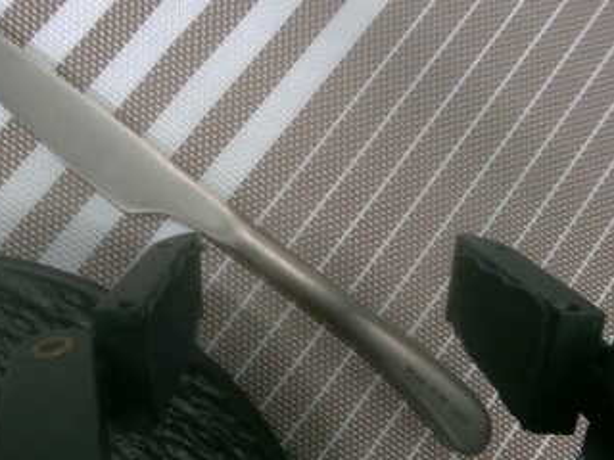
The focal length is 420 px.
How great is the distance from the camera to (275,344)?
0.438ft

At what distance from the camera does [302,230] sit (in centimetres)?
13.6

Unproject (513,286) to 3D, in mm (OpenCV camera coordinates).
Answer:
(37, 10, 76)

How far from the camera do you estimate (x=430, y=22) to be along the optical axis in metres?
0.146

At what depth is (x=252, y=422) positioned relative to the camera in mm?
109

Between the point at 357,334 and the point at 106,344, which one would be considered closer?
the point at 106,344

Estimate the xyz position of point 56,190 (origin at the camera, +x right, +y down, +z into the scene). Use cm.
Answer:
(-7.7, -1.2, 12.3)

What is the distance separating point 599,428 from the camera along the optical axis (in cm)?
6.5

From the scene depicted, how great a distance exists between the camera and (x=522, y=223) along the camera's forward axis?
149 millimetres

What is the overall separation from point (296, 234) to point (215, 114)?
4.7 cm

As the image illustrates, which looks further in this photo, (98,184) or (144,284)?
(98,184)

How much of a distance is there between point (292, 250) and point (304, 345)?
31 mm

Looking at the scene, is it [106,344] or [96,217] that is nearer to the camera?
[106,344]

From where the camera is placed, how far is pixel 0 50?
0.400 ft

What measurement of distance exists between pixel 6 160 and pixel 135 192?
0.130 feet

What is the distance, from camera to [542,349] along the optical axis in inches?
2.73

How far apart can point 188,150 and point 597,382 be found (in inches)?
4.54

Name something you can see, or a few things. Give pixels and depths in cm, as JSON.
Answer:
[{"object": "knife", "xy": [169, 192], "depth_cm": 12.8}]
